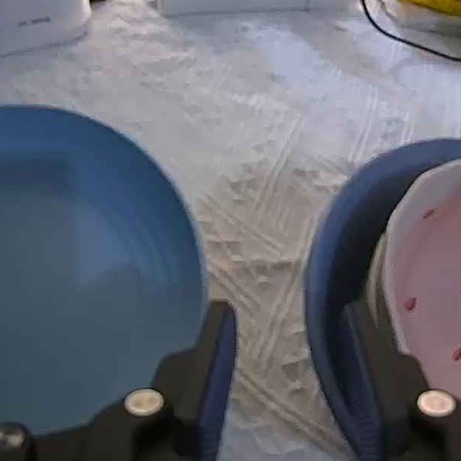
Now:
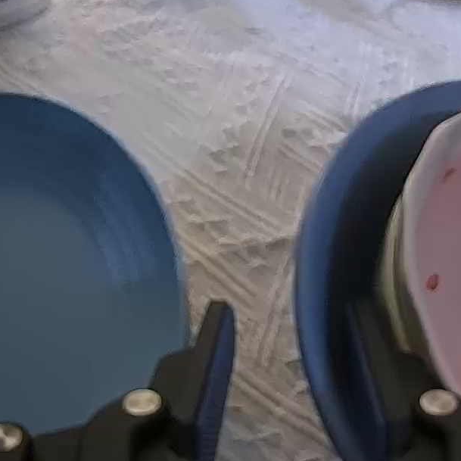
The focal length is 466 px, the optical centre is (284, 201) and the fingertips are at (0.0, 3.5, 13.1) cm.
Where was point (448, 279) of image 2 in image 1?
[423, 303]
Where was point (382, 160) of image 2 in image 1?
[376, 200]
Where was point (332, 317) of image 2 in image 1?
[329, 331]
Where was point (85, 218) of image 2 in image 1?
[117, 226]
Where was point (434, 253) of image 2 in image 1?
[412, 280]
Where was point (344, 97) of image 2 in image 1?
[349, 145]
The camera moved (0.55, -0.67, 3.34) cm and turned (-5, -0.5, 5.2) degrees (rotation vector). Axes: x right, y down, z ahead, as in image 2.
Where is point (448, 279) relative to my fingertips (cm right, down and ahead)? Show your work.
Match in image 1: (423, 303)
Lens distortion: significant, but it mostly cancels in the depth
With the camera's turn undone = (423, 303) rotated by (5, 0.5, -5.2) degrees = (432, 248)
Disparity in y = 248 - 279 = -31 px
Pixels from centre = 248 - 201 = 47 px
Depth = (focal length * move down - pixels from centre * move ahead) / disparity = (466 * (-0.67) - 47 * 3.34) / (-31) = (-312.22 - 156.98) / (-31) = -469.2 / (-31) = 15.1 cm
Right of the camera ~ 5.6 cm
Down from the camera ~ 2.7 cm
From the fingertips = (right, down, depth) - fingertips = (5.6, 2.7, 15.1) - (0.0, 3.5, 13.1) = (5.6, -0.8, 2.0) cm
Would closing now pinch that exact spot? no
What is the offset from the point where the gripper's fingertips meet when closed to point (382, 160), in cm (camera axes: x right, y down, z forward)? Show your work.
Match in image 1: (376, 200)
Lens distortion: small
With the camera's turn undone = (376, 200) rotated by (5, 0.5, -5.2) degrees = (378, 151)
Disparity in y = 151 - 160 = -9 px, too small to triangulate
Depth ~ 13.3 cm
Right of the camera = (x - centre x) * depth / focal length = (382 - 284) * 13.3 / 466 = 2.8 cm
Down from the camera = (y - centre y) * depth / focal length = (160 - 201) * 13.3 / 466 = -1.2 cm
From the fingertips = (right, down, depth) - fingertips = (2.8, -1.2, 13.3) - (0.0, 3.5, 13.1) = (2.8, -4.7, 0.2) cm
Would closing now pinch that exact spot? no
